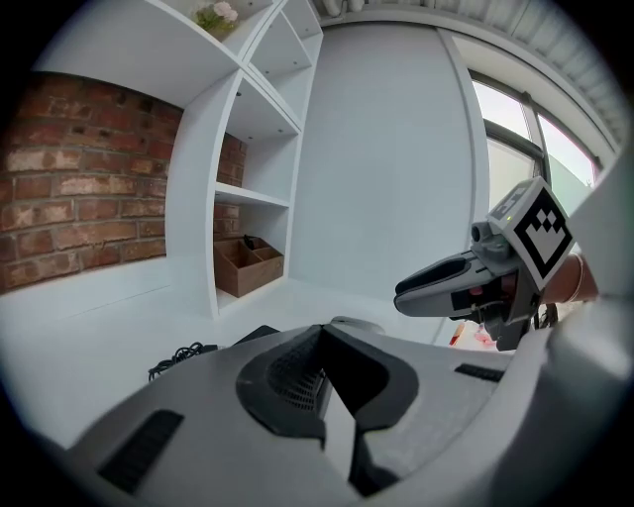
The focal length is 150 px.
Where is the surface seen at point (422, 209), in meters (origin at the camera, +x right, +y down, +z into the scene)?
(0.298, -0.123, 0.373)

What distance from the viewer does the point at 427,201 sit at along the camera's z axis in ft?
1.199

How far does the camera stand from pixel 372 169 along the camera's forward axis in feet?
1.305

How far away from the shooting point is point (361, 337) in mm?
83

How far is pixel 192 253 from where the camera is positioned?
0.239 metres

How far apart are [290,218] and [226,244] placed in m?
0.209

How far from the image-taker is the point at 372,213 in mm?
416

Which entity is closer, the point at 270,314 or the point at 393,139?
the point at 270,314

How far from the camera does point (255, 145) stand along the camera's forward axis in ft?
1.519

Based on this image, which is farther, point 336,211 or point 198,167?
point 336,211

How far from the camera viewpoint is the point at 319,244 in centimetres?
47.7

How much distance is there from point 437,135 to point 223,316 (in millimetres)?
753

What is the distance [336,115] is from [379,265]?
52.2 cm

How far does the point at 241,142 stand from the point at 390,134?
59.3 cm

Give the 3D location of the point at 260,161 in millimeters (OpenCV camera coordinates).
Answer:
(-209, -322, 466)

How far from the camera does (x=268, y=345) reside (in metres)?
0.072

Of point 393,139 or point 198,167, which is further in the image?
point 393,139

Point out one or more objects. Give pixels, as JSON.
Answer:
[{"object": "mouse", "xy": [355, 323]}]
